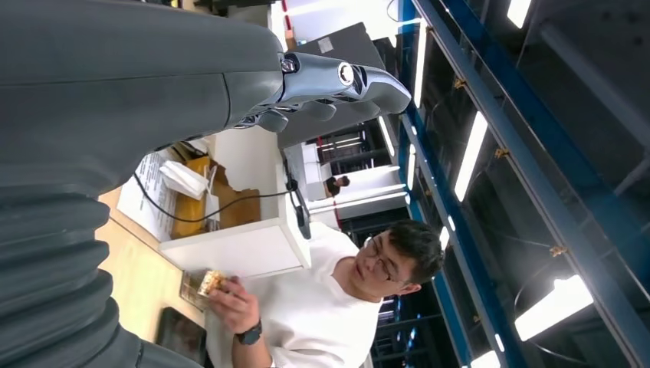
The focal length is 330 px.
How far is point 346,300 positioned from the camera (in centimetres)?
86.2
